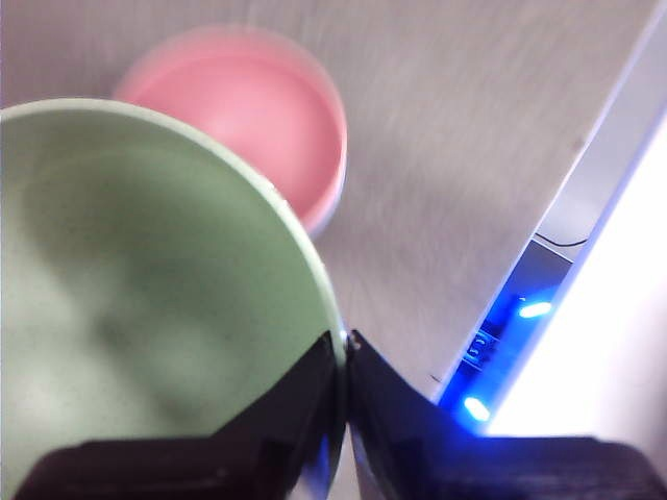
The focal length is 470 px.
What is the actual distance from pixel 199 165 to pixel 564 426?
0.33 metres

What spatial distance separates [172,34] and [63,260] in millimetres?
308

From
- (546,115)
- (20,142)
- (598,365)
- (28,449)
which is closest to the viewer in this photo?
(20,142)

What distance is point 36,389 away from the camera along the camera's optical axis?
0.17 m

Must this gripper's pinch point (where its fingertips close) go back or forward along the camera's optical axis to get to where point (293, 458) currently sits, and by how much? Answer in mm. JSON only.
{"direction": "back", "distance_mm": 58}

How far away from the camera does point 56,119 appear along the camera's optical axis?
0.13m

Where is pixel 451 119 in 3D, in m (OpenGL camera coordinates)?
(0.090, 0.108, -0.389)

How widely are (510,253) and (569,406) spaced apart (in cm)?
12.2

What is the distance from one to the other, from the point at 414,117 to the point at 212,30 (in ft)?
0.62

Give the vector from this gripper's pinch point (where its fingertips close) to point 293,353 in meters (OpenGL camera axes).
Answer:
(-0.017, -0.009, -0.031)

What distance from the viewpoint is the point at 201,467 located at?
0.05m

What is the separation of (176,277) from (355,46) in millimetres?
297

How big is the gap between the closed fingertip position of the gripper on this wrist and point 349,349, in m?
0.02

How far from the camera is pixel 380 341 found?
0.36 m

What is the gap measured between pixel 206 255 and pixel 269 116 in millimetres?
214

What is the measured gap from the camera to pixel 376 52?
0.40 metres

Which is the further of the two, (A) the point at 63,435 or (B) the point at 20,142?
(A) the point at 63,435

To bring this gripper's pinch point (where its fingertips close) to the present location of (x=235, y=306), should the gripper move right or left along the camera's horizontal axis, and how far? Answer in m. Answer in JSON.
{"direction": "left", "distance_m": 0.039}

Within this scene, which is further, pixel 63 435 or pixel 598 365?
pixel 598 365

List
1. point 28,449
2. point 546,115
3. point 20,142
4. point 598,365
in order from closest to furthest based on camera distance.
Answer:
point 20,142 < point 28,449 < point 598,365 < point 546,115

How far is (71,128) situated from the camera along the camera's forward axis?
0.14 metres

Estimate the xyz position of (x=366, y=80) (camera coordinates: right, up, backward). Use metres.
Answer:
(0.021, 0.142, -0.396)

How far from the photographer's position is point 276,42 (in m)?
0.41

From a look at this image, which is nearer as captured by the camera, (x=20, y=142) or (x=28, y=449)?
(x=20, y=142)

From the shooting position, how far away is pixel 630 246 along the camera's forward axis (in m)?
0.37

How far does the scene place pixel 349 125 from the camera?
391mm

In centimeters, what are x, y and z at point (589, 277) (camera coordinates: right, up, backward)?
(19.2, -2.1, -36.9)
